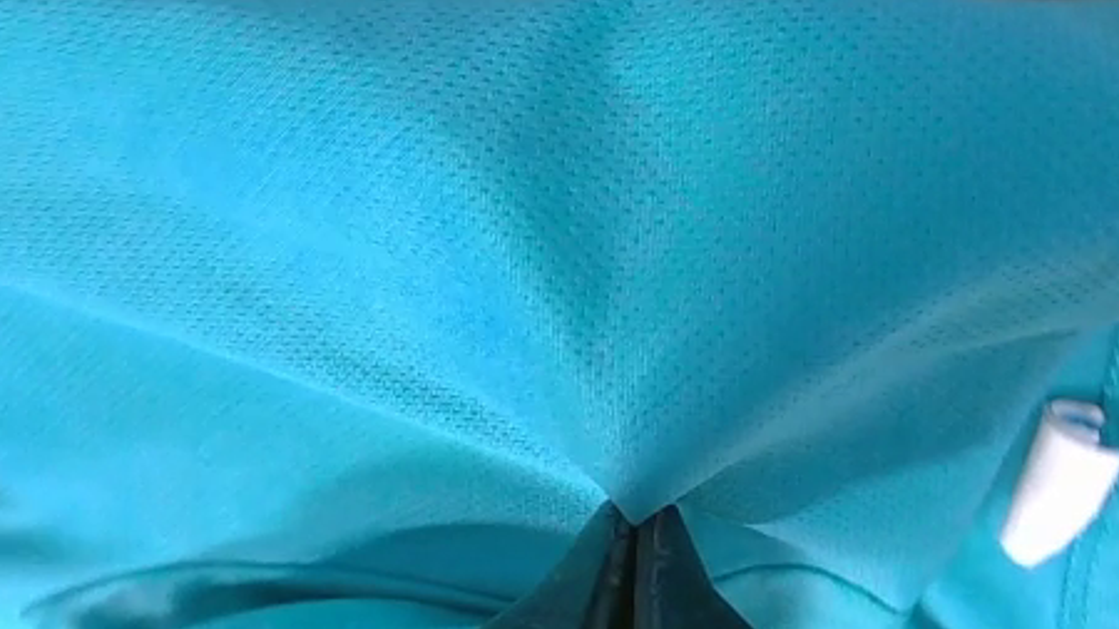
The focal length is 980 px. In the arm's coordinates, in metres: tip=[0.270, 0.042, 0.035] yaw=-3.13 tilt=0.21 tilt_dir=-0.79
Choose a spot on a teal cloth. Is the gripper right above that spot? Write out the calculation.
Teal cloth: at (287, 304)
Where the gripper would land: (662, 429)
Gap right in the picture: about -0.054 m
Gap up in the picture: about 0.029 m
Picture right, in the arm's axes = (cos(yaw), sin(yaw)) = (cos(-3.13), sin(-3.13)) = (-1.000, -0.012)
Picture up, in the arm's axes = (-sin(yaw), cos(yaw)) = (0.012, -1.000)
Move = gap right * picture right + gap up * picture up = -0.054 * (-1.000, -0.012) + 0.029 * (0.012, -1.000) = (0.054, -0.028) m
Target = tip + move = (0.270, 0.042) + (0.054, -0.028) = (0.324, 0.014) m
Length of the move = sqrt(0.054^2 + (-0.028)^2) = 0.061 m
Lined up (within 0.02 m)? 0.061 >= 0.02, so no
